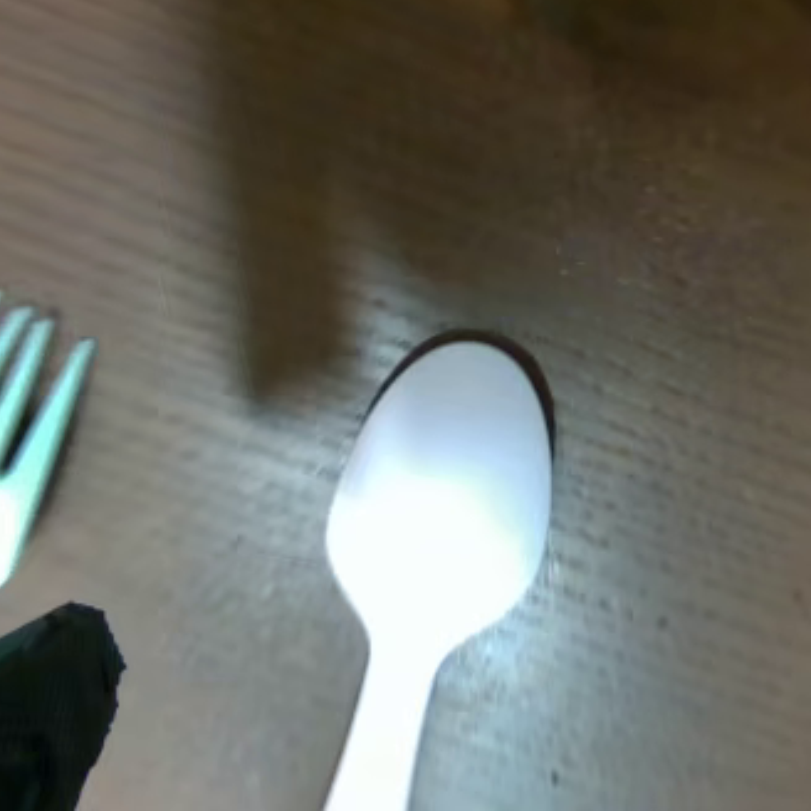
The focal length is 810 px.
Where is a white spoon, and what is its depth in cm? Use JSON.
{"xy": [443, 488], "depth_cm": 11.7}
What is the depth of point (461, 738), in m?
0.148
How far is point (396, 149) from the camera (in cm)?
10.8
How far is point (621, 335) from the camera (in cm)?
11.6
